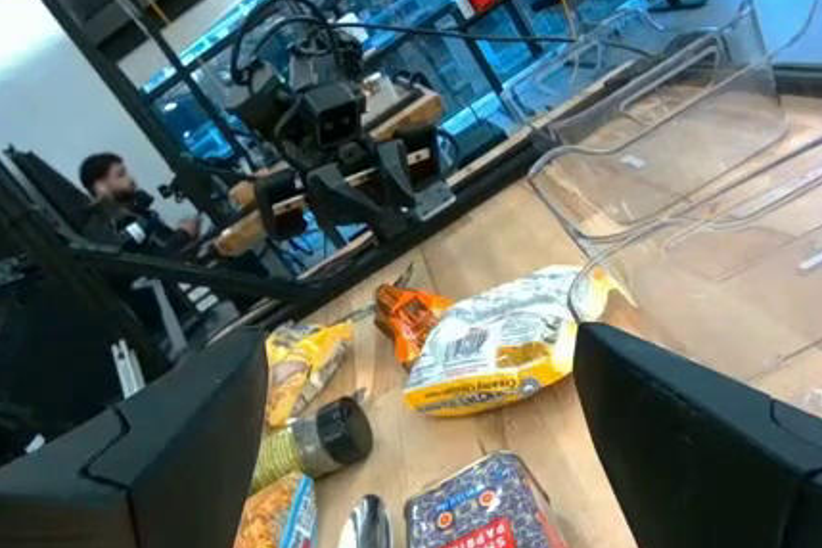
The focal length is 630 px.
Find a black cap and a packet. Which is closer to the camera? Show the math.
Black cap: pixel (343, 428), depth ≈ 43.8 cm
Packet: pixel (497, 355), depth ≈ 38.8 cm
Depths: 38.8 < 43.8
Closer to the camera: packet
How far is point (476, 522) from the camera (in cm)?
27.5
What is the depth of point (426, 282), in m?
0.66
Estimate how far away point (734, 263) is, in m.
0.39
